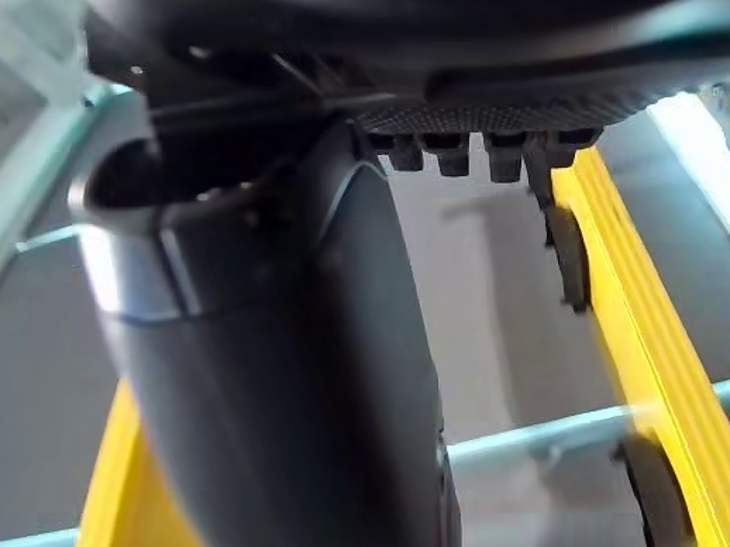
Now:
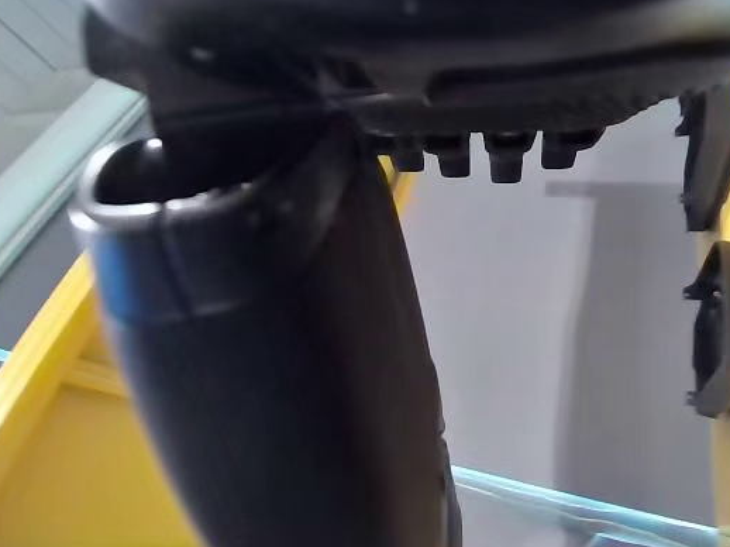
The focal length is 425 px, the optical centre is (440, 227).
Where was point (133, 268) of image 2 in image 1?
on the gripper
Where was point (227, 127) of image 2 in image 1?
on the gripper
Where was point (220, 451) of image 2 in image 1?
on the gripper
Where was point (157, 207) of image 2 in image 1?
on the gripper
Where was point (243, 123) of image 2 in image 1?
on the gripper
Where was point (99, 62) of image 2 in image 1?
on the gripper
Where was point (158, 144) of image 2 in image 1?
on the gripper
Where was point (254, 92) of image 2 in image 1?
on the gripper
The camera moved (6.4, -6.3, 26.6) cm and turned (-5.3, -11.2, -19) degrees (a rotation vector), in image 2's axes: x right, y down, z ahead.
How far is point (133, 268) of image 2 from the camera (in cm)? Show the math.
Match in image 1: it moves with the camera, so can't triangulate
Estimated depth ≈ 4.4 cm
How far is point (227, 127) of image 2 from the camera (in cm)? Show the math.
Match in image 1: it moves with the camera, so can't triangulate
Estimated depth ≈ 6.0 cm
